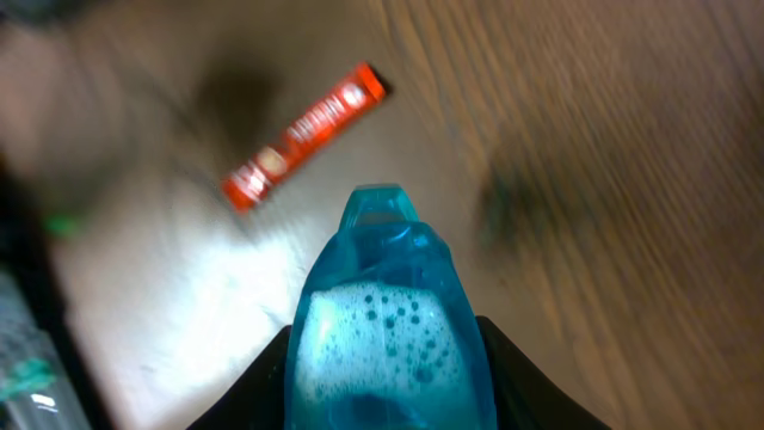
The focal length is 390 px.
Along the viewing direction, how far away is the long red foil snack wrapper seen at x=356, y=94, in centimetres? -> 29.8 centimetres
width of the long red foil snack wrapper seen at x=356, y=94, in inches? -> 1.1 inches
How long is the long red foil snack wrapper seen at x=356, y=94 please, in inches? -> 6.2 inches
